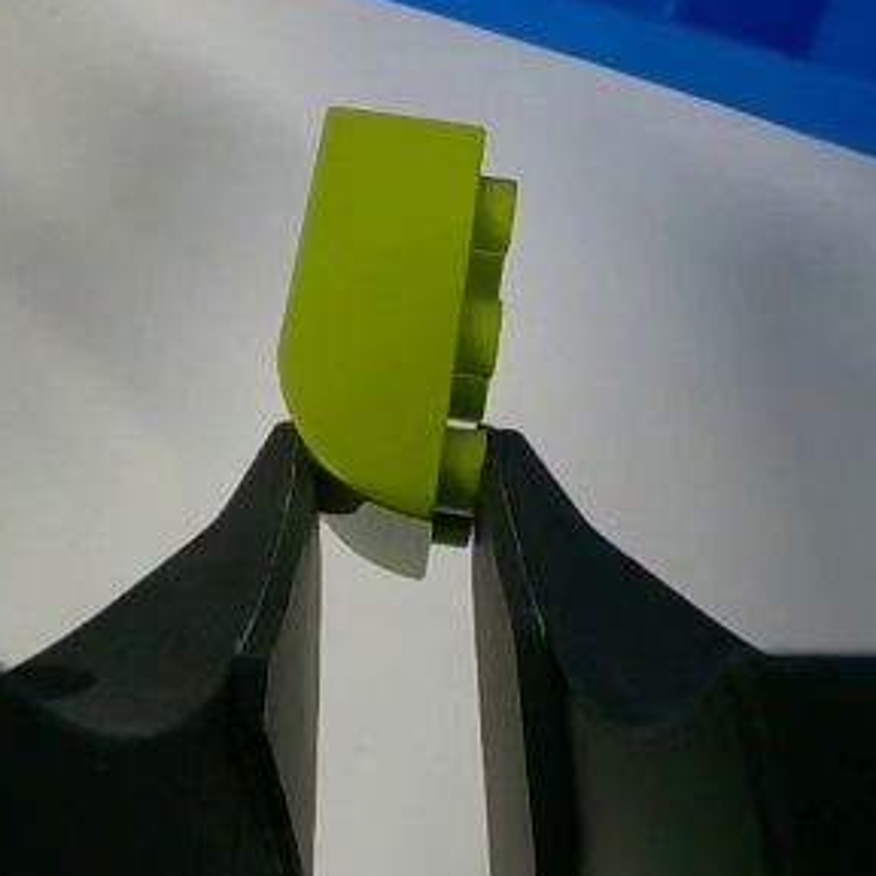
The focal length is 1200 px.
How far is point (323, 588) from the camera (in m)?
0.097
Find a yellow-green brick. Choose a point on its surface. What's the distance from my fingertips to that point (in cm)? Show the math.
Where the fingertips would meet: at (401, 453), depth ≈ 14.9 cm
Yellow-green brick: at (390, 333), depth ≈ 13.2 cm
Ahead = object depth − fingertip depth = 13.2 − 14.9 = -1.7 cm
Right of the fingertips ≈ -0.1 cm
Down from the fingertips ≈ -1.6 cm
Straight-line distance = √(ahead² + right² + down²) = √((-1.7)² + (-0.1)² + (-1.6)²) = 2.3 cm
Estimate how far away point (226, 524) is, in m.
0.107
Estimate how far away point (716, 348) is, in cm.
28.6
